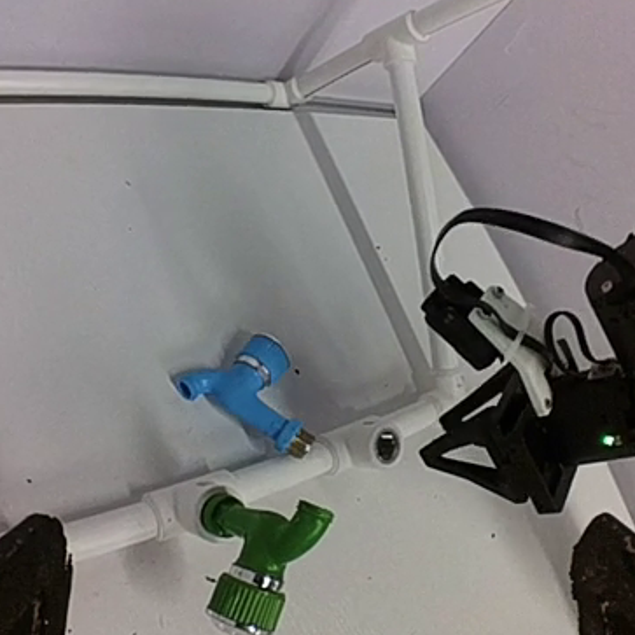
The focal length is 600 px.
1. In a depth map from this camera where larger values mean farther, would the green plastic faucet at [245, 606] have a larger value than the blue faucet at [233, 387]?
No
2. Suppose one were moved onto the camera's line of sight to the other, both keeping their distances. Which of the green plastic faucet at [245, 606] or the blue faucet at [233, 387] would be blocked?
The blue faucet
